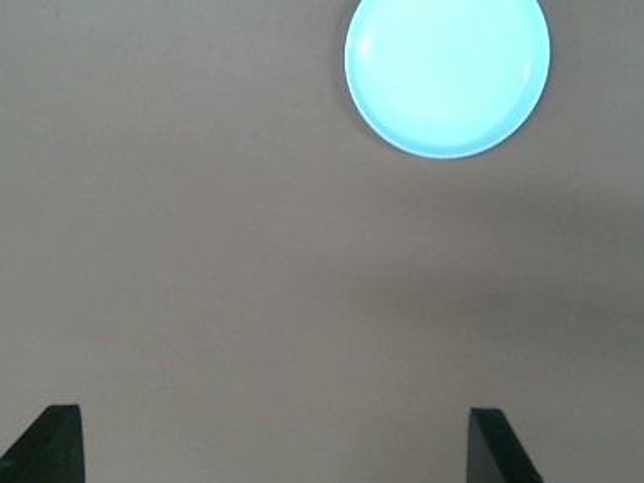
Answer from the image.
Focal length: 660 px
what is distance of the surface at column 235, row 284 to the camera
The camera is 672 millimetres from the surface at column 235, row 284.
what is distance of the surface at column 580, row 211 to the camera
The camera is 633 millimetres from the surface at column 580, row 211.
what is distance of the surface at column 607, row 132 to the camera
The camera is 614 millimetres from the surface at column 607, row 132.
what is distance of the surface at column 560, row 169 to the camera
The camera is 625 millimetres from the surface at column 560, row 169.
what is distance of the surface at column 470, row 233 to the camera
The camera is 645 millimetres from the surface at column 470, row 233.
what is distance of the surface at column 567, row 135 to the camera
The camera is 618 millimetres from the surface at column 567, row 135.
